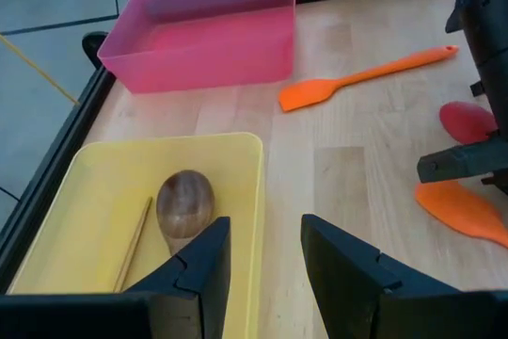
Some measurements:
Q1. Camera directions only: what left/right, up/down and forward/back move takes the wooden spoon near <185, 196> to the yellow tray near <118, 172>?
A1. 84 mm left; 21 mm up; 63 mm forward

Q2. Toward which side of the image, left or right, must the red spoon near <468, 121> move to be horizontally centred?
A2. Left

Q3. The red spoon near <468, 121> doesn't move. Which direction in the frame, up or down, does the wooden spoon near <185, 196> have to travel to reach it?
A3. Up

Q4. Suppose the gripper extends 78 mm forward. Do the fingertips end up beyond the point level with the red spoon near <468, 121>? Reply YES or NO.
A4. NO

